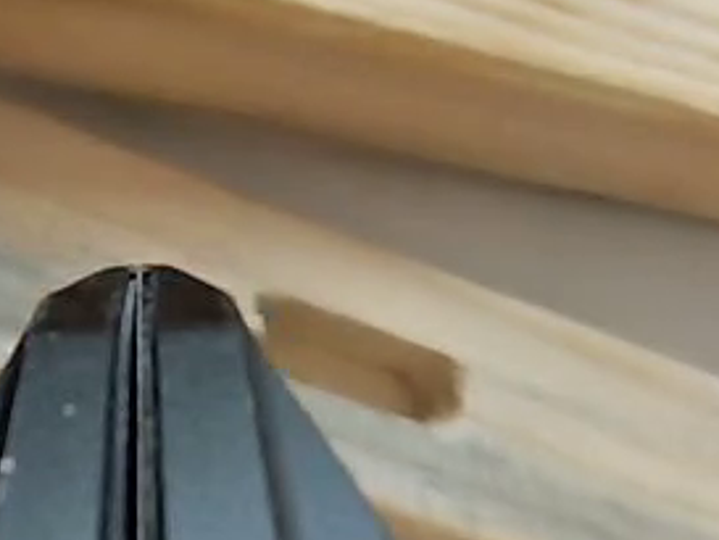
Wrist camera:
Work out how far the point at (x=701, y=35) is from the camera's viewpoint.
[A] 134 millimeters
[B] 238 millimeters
[A]
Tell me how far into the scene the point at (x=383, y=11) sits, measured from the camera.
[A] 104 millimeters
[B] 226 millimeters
[A]
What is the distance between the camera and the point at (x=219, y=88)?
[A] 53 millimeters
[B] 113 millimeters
[B]
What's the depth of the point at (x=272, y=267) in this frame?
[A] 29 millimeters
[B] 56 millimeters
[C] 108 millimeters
[C]
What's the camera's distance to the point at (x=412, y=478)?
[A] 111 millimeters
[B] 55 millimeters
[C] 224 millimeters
[A]
